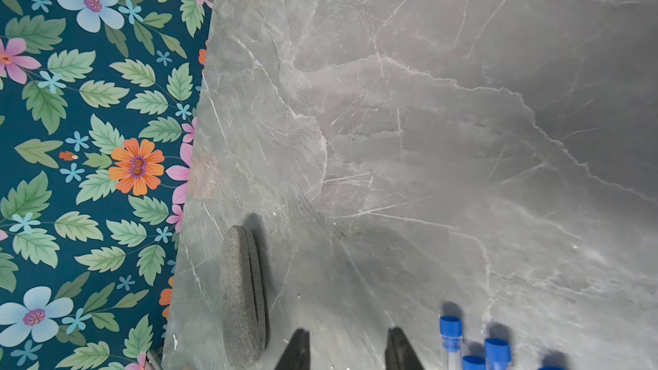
The axial distance from the jaws to the grey speckled cylinder is 18.2 centimetres.
The axial distance from the jaws to the blue stoppers is 5.8 centimetres.
Relative to where the gripper currently aims, the blue stoppers lies 10.2 centimetres right and 8.8 centimetres down.
